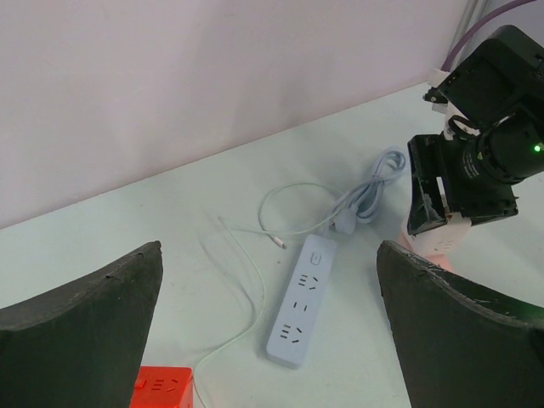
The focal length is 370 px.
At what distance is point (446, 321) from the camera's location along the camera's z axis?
0.089m

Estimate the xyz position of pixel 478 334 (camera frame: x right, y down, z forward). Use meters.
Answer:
(0.043, 0.027, 0.075)

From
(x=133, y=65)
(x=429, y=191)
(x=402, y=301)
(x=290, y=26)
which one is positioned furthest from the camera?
(x=290, y=26)

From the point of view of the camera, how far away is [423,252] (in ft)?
1.529

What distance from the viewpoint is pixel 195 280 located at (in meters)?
0.489

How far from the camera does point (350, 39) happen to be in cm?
64.0

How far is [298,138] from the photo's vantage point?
683mm

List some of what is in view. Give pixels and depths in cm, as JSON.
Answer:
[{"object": "blue power strip", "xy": [299, 301], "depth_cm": 44.1}]

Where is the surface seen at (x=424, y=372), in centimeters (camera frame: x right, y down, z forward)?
(4.3, 4.8, 10.3)

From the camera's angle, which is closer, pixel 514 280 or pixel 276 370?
pixel 276 370

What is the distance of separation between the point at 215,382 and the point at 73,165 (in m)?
0.365

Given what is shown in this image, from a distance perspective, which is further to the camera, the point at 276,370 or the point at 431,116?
the point at 431,116

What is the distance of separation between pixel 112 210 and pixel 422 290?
0.544m

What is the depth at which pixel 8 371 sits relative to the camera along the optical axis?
0.209ft

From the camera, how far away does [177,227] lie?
1.788 ft

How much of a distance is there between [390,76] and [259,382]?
25.37 inches

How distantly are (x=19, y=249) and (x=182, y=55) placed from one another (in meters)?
0.357

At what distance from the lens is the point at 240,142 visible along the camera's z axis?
0.670m
